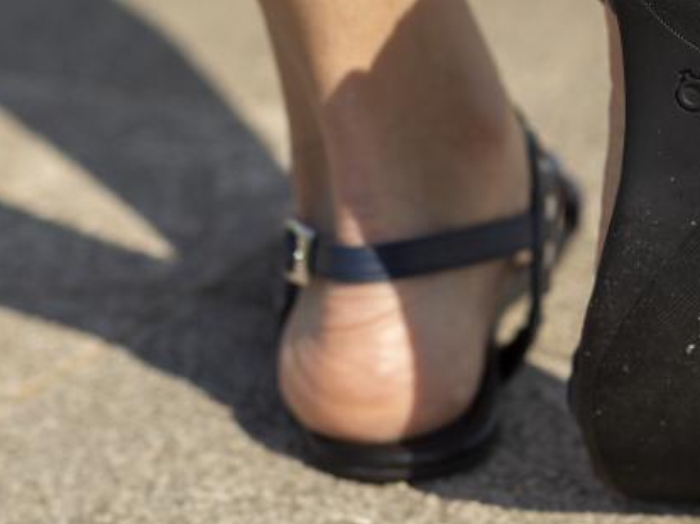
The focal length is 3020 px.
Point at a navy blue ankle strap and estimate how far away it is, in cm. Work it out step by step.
Pixel: (457, 247)
Opposite edges: (288, 274), (575, 227)
Span in pixels = sqrt((575 - 288)**2 + (274 - 227)**2) = 291 px
True span ~ 9.4 cm
Depth = focal length * true span / span in pixels = 3020 * 9.4 / 291 = 97.6 cm
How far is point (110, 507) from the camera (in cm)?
93.4
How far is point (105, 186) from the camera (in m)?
1.207
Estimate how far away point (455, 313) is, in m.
0.963
